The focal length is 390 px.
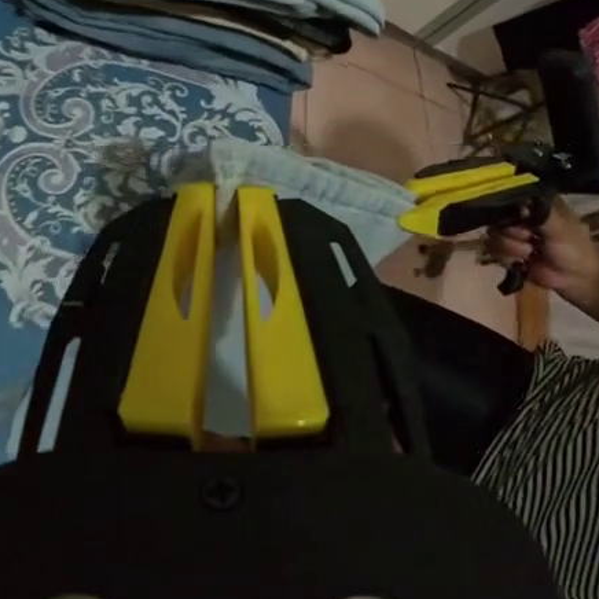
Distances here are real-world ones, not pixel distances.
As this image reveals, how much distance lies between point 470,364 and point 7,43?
2.634 feet

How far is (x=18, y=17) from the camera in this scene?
13.12 inches

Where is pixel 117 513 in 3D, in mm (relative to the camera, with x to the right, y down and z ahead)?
(-25, 34, 51)

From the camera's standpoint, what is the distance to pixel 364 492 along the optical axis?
0.193ft

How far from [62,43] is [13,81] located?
3.65 inches

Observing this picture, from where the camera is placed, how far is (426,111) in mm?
1849

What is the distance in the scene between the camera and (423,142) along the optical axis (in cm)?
181.9

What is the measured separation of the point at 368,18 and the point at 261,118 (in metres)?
0.216

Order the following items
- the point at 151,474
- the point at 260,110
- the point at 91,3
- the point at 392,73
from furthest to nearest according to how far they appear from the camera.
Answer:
1. the point at 392,73
2. the point at 260,110
3. the point at 91,3
4. the point at 151,474

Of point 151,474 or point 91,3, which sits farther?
point 91,3

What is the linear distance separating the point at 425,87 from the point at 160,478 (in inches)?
89.17

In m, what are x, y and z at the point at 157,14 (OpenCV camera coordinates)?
(-0.170, -0.353, 0.367)

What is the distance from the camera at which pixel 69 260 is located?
0.398 m

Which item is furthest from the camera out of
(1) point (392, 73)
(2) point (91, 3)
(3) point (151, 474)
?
(1) point (392, 73)

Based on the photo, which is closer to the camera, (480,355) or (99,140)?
(99,140)

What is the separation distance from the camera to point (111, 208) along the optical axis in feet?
1.386

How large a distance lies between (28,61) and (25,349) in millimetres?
377

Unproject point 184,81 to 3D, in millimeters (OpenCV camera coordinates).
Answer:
(-158, -308, 469)

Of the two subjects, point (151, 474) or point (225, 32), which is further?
point (225, 32)

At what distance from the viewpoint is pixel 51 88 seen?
372mm

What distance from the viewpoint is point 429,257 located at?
5.730 ft

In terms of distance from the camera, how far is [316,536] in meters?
0.054

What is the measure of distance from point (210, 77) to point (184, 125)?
9.6cm
